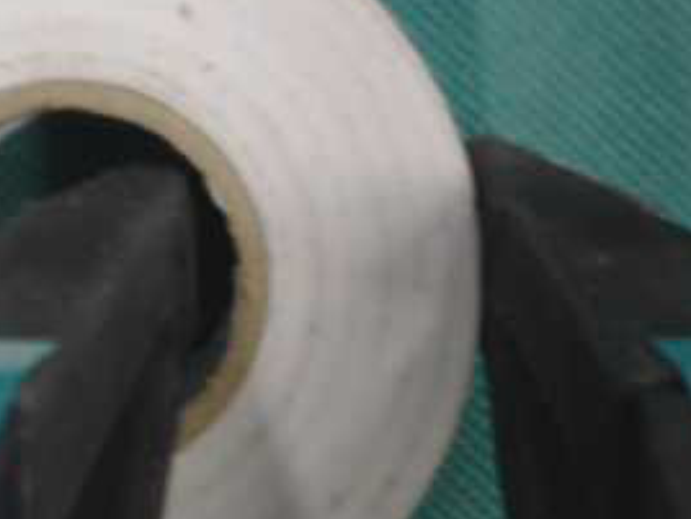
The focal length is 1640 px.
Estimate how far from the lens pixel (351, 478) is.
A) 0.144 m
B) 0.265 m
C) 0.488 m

A)

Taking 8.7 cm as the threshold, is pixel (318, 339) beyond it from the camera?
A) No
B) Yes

B)

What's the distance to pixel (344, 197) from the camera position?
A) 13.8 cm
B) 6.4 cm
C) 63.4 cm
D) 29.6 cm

A)

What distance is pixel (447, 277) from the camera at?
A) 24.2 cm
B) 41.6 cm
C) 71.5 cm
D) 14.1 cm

D)

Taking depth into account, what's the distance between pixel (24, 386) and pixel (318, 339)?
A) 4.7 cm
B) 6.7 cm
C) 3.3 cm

A)

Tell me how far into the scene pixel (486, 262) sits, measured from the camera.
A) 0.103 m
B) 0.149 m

B)

